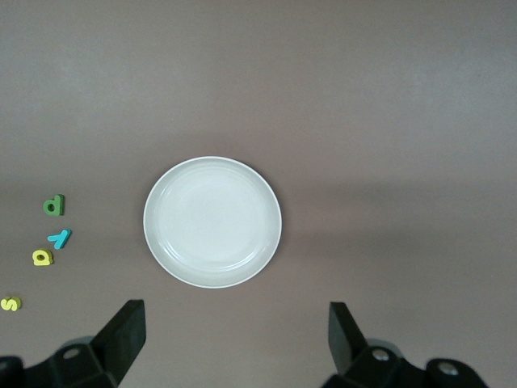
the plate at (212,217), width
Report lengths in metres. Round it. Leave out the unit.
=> 0.20
